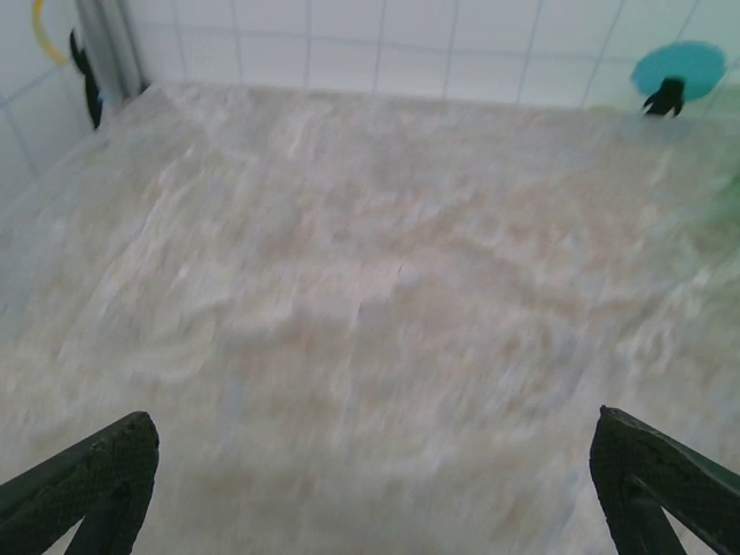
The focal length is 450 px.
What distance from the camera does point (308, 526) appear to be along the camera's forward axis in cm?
16.2

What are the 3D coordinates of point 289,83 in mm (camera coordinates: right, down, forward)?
(-86, -213, 490)

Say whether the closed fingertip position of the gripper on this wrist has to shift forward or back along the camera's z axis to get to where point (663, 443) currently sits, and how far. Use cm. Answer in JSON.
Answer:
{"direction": "back", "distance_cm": 2.1}

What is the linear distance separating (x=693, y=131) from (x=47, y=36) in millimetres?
586

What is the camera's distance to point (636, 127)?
42.1 cm

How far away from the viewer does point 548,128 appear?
1.349ft

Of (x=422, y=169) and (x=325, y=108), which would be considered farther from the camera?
(x=325, y=108)

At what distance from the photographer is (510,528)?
0.538ft

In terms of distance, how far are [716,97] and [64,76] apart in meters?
0.646

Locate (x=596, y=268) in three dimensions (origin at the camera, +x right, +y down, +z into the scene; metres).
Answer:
(0.137, -0.007, 0.272)

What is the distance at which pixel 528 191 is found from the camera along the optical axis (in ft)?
1.089

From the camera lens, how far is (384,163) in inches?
13.84

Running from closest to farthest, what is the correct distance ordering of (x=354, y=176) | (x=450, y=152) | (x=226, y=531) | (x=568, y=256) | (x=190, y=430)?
(x=226, y=531), (x=190, y=430), (x=568, y=256), (x=354, y=176), (x=450, y=152)

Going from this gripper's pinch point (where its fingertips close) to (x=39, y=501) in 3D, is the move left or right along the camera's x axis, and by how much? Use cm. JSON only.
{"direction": "left", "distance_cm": 4.8}

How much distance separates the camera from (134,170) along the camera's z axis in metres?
0.329

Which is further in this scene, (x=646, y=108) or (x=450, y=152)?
(x=646, y=108)

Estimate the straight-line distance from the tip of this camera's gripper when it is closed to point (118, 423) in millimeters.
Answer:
50

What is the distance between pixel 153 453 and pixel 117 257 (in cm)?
20.1

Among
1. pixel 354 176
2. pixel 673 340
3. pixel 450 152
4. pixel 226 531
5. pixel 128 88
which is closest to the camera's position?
pixel 226 531

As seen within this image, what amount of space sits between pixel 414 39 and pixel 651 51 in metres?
0.236

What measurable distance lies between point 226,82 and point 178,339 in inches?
14.67

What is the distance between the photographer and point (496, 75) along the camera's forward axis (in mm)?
472

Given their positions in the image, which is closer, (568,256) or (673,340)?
(673,340)

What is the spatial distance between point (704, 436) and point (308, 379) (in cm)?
17.5

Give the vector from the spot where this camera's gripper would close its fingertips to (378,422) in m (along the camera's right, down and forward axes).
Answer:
(0.003, 0.028, 0.097)

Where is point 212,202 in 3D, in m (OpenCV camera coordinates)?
(-0.105, -0.052, 0.304)

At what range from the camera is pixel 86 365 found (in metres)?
0.207
